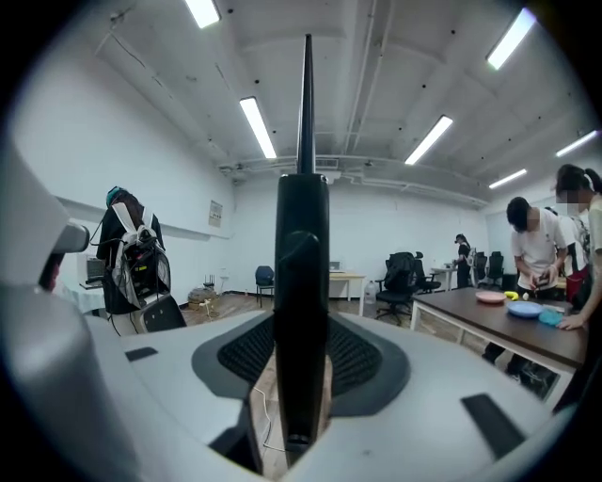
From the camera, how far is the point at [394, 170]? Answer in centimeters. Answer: 299.9cm.
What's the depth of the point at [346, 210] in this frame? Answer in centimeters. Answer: 317.9cm.
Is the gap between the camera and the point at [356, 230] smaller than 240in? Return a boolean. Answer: True
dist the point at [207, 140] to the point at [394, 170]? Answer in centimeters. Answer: 410.7cm.
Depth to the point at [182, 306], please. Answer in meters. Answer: 1.972m.
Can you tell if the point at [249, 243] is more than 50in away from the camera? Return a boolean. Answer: True
